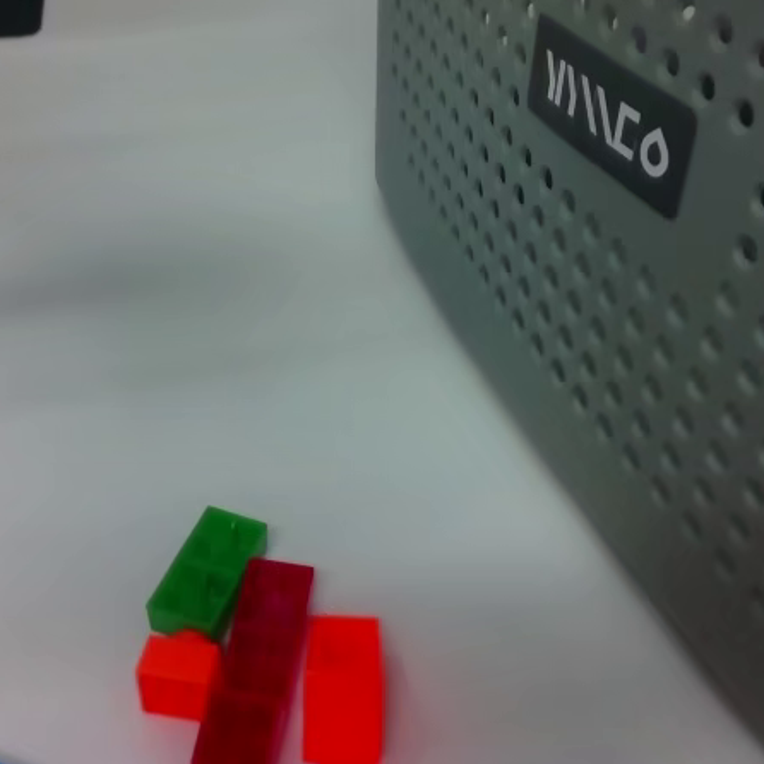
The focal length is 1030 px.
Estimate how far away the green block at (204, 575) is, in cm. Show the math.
Actual size: about 1.7 cm
Opposite edges: (174, 560), (237, 591)
Apparent size = sqrt((237 - 174)^2 + (591 - 560)^2) = 70 px
Distance from the camera = focal length * actual size / apparent size = 1030 * 1.7 / 70 = 25.0 cm
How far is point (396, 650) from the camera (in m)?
0.239
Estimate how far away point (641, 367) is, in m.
0.219
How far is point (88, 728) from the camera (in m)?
0.223
